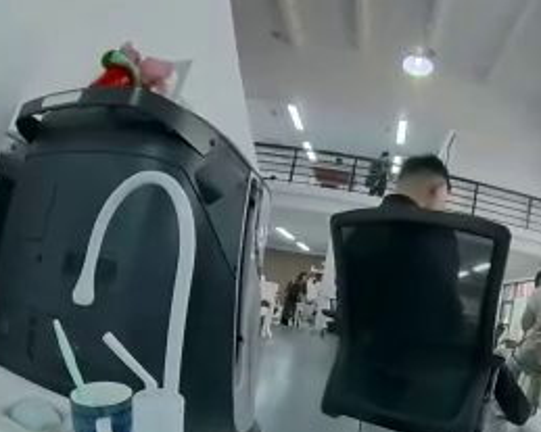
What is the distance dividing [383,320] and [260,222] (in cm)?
48.0

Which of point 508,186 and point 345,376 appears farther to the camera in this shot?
point 508,186

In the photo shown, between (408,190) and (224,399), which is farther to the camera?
(408,190)

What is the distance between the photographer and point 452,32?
538.3 cm

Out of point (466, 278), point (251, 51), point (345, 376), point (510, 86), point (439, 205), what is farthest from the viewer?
point (251, 51)

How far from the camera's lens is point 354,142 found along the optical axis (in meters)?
7.025

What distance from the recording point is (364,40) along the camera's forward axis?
21.056 ft

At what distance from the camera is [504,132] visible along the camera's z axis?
18.870 feet

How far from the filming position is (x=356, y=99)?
6814 mm

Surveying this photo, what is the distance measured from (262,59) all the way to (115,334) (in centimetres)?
765.7

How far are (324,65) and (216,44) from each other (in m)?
4.450

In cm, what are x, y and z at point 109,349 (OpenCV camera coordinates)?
(-32.0, 22.9, 59.4)

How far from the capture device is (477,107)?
592.5 cm

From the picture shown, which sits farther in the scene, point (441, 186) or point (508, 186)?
point (508, 186)

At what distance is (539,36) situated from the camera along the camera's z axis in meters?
4.334

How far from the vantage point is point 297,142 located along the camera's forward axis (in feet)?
24.561

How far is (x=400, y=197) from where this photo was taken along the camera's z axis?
3.232 feet

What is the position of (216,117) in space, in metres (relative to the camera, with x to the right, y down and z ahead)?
(-0.535, -0.932, 3.288)

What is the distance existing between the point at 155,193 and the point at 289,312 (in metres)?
6.207

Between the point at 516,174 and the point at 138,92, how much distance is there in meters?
7.314

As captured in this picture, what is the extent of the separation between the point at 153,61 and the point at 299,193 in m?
6.086

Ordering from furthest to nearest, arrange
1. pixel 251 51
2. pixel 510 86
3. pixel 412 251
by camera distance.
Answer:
1. pixel 251 51
2. pixel 510 86
3. pixel 412 251

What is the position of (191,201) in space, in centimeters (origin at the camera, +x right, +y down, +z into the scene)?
(-16.4, -3.2, 71.8)
